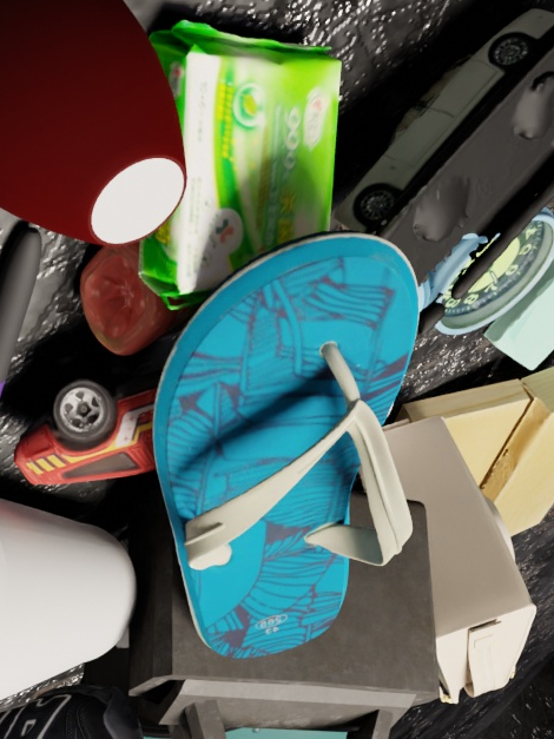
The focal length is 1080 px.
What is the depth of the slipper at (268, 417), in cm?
50.7
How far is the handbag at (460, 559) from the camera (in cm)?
86.0
